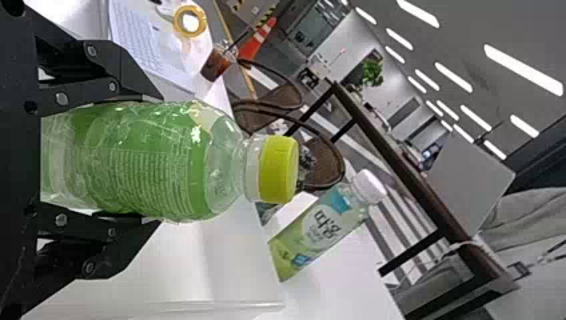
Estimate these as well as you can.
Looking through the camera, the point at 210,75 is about 0.996m away.
